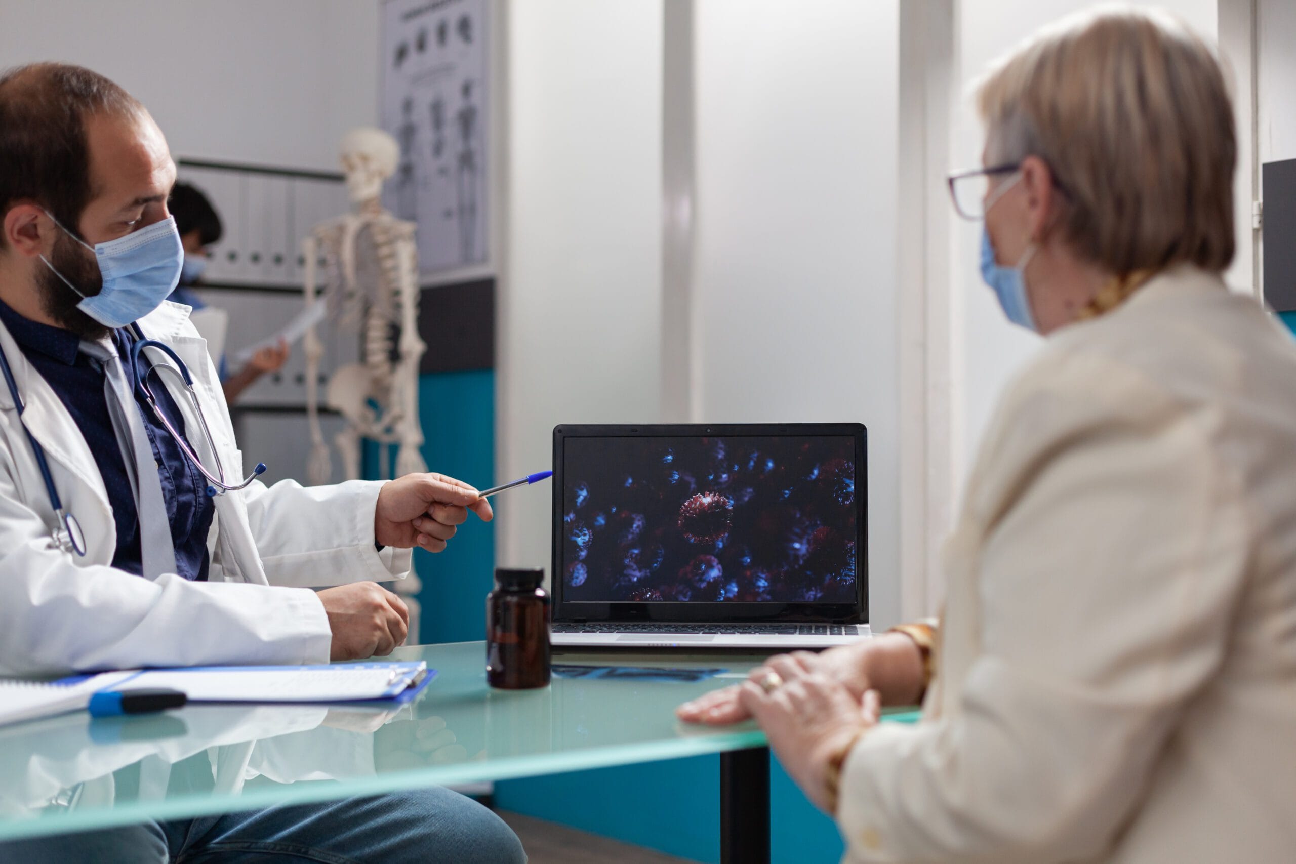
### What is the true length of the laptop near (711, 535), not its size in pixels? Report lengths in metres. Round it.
approximately 0.4 metres

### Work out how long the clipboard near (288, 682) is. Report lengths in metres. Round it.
approximately 0.4 metres

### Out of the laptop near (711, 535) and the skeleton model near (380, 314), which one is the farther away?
the skeleton model

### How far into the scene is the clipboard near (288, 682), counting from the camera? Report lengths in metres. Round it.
approximately 2.2 metres

